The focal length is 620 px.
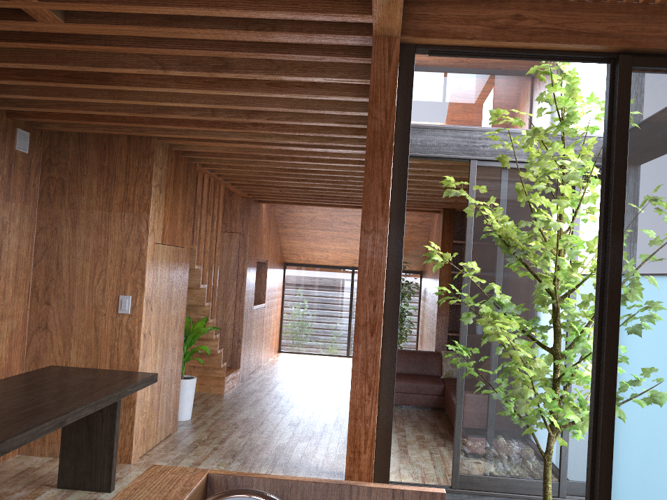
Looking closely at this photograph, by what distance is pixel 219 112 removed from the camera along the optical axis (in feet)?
12.1

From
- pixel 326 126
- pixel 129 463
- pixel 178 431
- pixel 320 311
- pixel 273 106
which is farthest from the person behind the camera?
pixel 320 311

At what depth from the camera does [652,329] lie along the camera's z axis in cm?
218

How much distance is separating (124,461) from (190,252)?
6.23ft

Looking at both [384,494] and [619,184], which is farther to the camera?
[619,184]

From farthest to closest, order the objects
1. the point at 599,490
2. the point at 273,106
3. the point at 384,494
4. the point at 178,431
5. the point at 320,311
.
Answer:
the point at 320,311, the point at 178,431, the point at 273,106, the point at 599,490, the point at 384,494

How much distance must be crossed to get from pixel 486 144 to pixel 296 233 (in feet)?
19.5

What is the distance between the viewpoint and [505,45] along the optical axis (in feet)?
7.39

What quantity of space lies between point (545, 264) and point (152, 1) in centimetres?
231

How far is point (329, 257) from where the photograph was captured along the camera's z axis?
1049 centimetres

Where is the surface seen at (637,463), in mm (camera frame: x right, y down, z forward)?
(1072, 753, 2161)

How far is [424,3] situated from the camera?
2250 mm

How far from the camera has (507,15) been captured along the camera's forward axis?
2.23 meters

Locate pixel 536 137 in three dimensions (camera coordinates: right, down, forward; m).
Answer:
(1.10, -0.61, 3.33)

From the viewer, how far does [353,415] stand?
2.21 meters

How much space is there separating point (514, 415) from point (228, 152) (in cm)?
284

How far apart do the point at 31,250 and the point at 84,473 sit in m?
1.62

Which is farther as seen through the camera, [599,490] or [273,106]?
[273,106]

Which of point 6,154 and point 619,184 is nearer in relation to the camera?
point 619,184

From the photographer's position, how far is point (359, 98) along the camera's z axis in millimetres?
3063

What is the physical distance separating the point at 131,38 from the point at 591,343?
7.92 ft

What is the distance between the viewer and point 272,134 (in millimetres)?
4217

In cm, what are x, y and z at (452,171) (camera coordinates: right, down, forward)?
(99, -65, 515)
